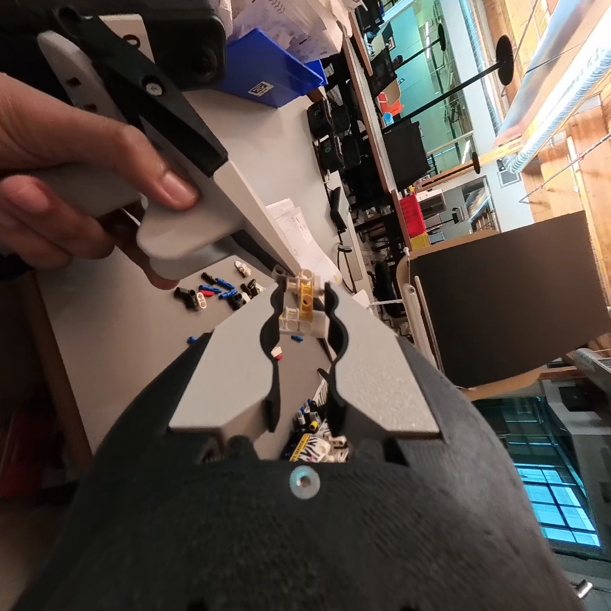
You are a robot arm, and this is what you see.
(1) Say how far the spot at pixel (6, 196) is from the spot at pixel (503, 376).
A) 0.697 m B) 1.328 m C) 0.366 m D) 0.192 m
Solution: A
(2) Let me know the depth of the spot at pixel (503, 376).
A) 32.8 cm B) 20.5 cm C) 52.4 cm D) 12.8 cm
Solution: C
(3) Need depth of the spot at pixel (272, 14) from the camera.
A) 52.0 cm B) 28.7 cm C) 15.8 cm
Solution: B
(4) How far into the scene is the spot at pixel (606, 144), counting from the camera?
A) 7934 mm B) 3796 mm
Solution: B
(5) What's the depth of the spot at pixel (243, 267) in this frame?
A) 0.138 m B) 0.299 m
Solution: B
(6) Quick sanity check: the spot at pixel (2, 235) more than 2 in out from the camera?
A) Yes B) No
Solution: A
